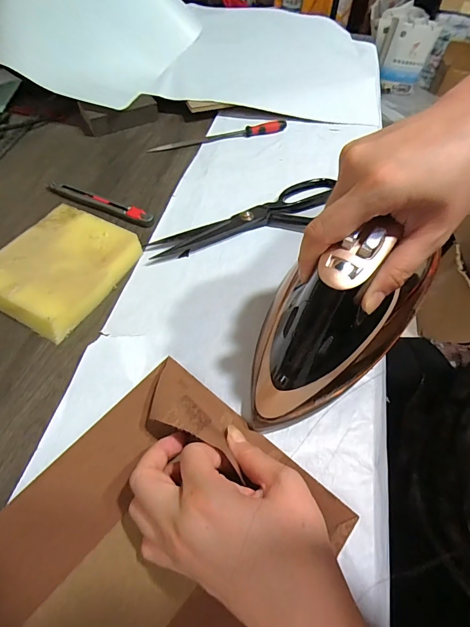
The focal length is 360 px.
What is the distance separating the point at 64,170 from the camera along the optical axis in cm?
44.6

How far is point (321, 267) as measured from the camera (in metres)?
0.22

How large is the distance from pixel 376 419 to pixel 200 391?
0.14 m

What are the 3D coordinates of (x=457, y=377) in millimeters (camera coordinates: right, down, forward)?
(243, 70, 395)

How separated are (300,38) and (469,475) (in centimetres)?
73.6

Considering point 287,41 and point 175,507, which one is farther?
point 287,41

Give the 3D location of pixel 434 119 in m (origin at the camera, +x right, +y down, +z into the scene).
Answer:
(0.119, -0.116, 0.215)

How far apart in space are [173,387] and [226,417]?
47 mm

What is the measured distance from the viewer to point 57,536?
0.23 metres

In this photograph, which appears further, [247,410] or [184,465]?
[247,410]

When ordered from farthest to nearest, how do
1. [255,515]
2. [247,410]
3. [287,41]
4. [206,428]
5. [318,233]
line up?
[287,41] → [247,410] → [206,428] → [318,233] → [255,515]

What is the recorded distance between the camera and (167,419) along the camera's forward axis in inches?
10.21

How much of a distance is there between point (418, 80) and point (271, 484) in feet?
8.21

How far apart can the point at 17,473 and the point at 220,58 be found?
643 mm

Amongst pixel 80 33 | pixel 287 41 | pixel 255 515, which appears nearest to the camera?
pixel 255 515

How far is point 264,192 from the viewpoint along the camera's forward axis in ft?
1.47

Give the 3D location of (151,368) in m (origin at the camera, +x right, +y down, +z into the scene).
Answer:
(-0.071, 0.047, 0.307)

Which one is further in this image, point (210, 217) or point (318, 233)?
point (210, 217)

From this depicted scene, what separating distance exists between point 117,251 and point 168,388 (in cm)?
15.5

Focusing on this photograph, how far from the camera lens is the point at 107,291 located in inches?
13.67

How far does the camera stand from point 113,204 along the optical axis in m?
0.41

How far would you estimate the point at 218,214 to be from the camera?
0.41 metres

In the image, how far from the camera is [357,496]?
25.7 cm
